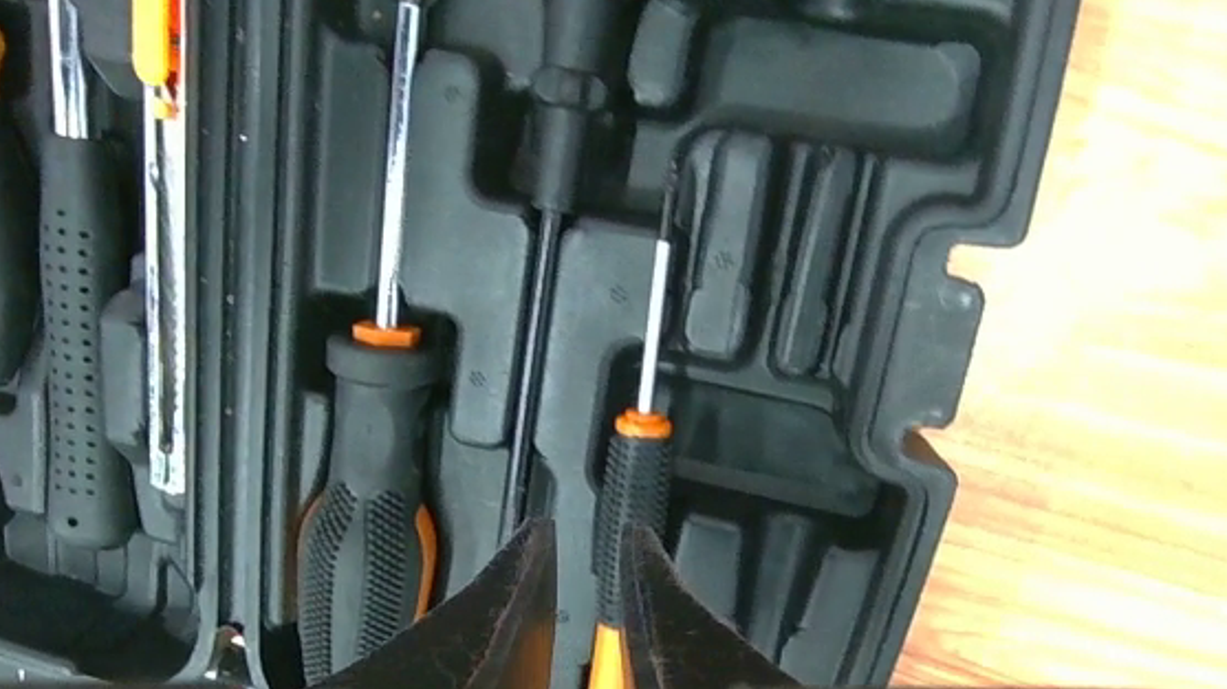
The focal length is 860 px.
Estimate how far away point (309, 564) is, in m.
0.192
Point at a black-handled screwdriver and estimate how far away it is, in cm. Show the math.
Position in the image: (84, 205)
Opposite edges: (79, 29), (92, 546)
Apparent size = sqrt((92 - 79)^2 + (546 - 29)^2) = 517 px
Real size ≈ 12.6 cm
Depth = focal length * real size / apparent size = 860 * 12.6 / 517 = 21.0 cm
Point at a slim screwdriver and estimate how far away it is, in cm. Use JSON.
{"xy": [368, 547], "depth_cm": 18.9}
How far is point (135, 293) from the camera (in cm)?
20.1
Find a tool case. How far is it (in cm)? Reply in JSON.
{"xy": [847, 69], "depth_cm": 16.4}
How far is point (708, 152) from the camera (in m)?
0.164
